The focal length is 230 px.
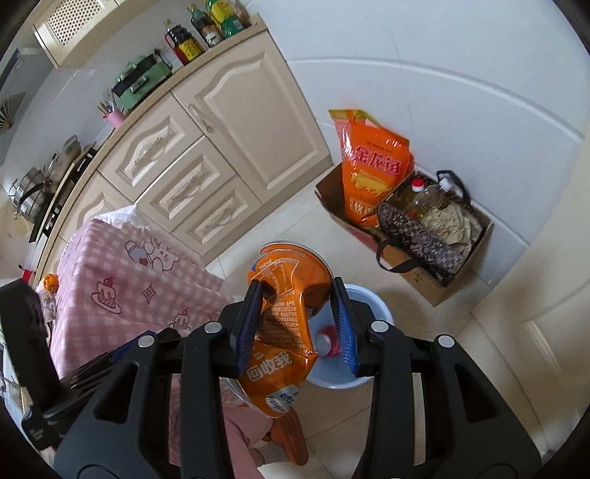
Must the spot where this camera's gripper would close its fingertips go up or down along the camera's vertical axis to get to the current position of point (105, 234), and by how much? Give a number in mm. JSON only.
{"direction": "up", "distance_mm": 24}

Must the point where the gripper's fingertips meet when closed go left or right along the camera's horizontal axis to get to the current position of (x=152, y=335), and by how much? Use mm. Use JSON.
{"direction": "left", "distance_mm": 57}

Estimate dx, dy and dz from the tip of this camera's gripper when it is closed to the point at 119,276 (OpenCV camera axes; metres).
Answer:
(-0.252, 0.034, 0.116)

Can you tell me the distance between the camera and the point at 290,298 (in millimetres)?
104

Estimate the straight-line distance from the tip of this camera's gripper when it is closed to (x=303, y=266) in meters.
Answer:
0.022

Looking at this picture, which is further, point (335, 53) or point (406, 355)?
point (335, 53)

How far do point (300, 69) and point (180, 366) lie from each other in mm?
871

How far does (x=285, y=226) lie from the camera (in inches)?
41.83

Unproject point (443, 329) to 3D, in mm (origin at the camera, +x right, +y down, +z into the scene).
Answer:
(460, 323, 551)

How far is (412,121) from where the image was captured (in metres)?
0.451

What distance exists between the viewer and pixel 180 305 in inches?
13.49

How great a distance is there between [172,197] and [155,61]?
59.5cm

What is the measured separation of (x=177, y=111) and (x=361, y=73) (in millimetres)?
614

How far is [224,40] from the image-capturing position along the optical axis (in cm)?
57.8

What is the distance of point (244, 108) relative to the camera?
766mm

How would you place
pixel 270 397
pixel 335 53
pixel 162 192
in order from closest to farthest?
1. pixel 270 397
2. pixel 335 53
3. pixel 162 192

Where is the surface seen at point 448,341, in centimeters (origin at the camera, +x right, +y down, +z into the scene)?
(5.6, 4.2, 6.2)

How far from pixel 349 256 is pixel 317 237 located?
0.173 meters

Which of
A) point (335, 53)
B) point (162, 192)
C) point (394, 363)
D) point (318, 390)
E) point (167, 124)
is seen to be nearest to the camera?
point (394, 363)

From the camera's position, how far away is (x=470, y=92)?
0.253m

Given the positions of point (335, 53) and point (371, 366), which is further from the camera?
point (335, 53)

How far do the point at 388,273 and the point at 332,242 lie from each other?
269mm

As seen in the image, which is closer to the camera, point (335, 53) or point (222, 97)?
point (335, 53)

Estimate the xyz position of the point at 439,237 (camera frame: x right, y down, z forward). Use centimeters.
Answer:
(31.9, 2.3, 43.8)

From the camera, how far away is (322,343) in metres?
0.606

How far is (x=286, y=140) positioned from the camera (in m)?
0.939

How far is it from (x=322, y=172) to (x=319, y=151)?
12.7 cm
